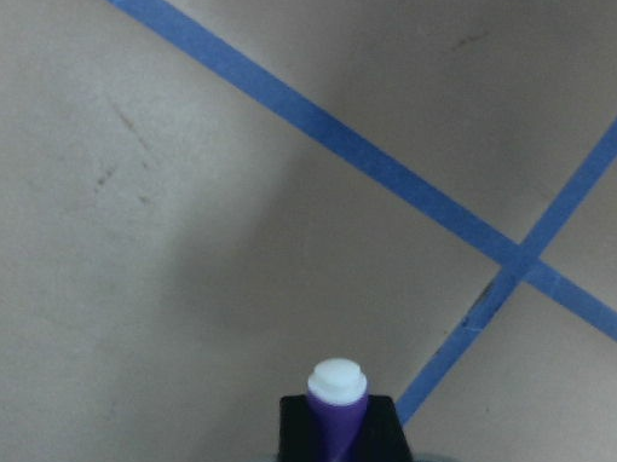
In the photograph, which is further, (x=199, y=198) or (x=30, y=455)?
(x=30, y=455)

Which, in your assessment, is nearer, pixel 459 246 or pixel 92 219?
pixel 92 219

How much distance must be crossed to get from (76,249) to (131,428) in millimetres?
75

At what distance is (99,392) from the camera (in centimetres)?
21.0

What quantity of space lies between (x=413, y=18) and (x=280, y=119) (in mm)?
55

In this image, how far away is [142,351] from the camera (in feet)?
0.680

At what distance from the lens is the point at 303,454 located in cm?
12.2

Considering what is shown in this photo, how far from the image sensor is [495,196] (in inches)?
8.23

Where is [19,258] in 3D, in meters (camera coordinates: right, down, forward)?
(-0.100, 0.009, 0.191)

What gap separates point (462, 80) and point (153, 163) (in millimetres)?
110

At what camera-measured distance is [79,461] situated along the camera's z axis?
0.714 feet

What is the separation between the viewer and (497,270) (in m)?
0.218

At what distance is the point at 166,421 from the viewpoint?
21.7 centimetres

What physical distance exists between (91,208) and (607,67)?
18.7 cm

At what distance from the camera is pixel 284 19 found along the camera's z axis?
0.181 metres

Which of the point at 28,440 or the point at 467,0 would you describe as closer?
the point at 467,0

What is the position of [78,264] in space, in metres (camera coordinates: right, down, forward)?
(-0.081, 0.012, 0.194)

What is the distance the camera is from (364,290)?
213 mm

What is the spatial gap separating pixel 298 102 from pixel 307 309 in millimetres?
77

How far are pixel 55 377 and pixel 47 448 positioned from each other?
3.1 centimetres

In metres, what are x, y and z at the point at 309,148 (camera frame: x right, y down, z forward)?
(0.000, -0.029, 0.194)
